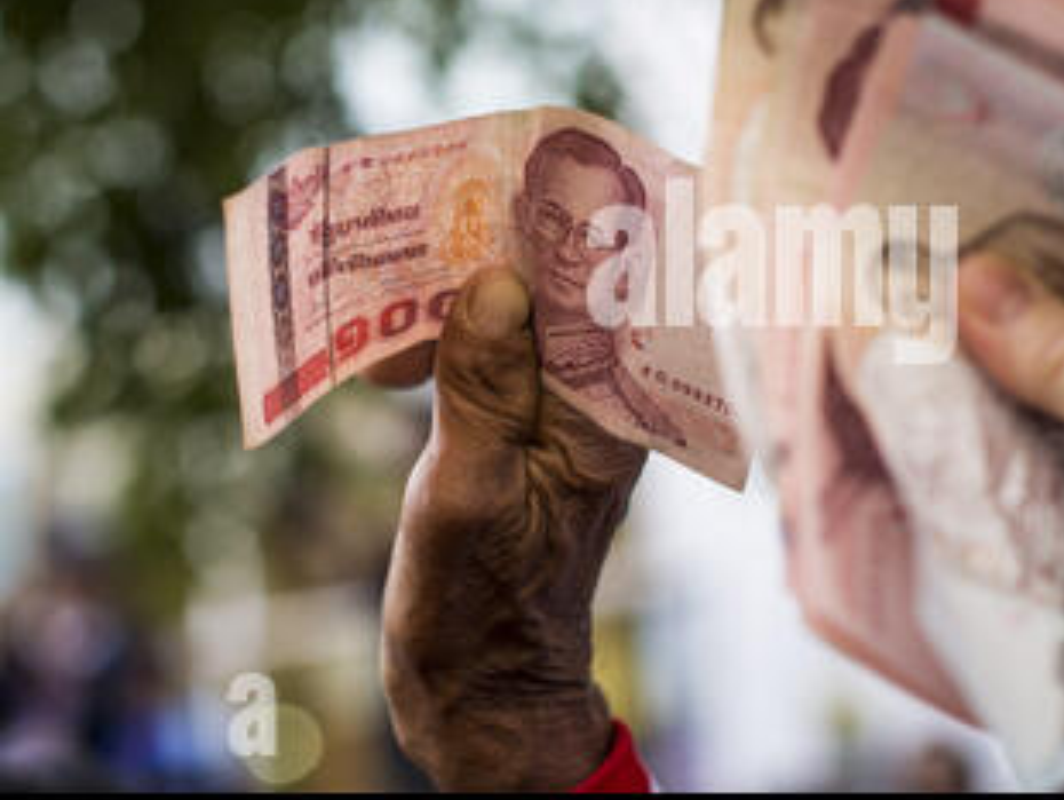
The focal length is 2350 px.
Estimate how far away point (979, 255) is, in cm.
44.7
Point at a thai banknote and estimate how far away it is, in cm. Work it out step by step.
Pixel: (969, 454)
Edges: (1017, 63), (1024, 777)
Span in the image = √((1024 − 1017)² + (777 − 63)²) = 714 px
Actual span ≈ 13.5 cm
Depth = focal length × actual span ÷ span in the image = 2350 × 13.5 ÷ 714 = 44.4 cm
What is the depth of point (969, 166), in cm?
44.6
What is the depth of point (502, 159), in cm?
47.8
